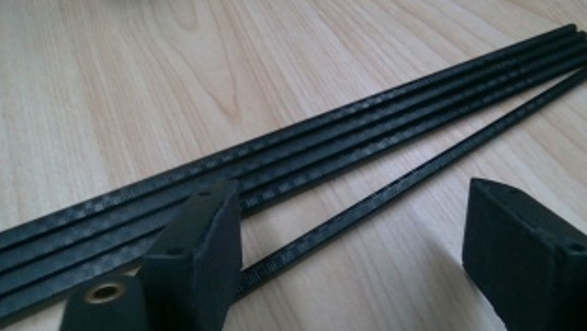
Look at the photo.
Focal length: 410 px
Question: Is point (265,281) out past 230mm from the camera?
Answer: No

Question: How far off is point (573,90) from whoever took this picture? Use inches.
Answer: 5.4in

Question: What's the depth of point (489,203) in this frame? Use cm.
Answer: 8.0cm

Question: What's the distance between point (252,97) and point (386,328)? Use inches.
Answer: 3.3in

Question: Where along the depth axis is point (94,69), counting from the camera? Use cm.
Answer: 14.8cm

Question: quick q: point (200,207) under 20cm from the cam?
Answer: Yes

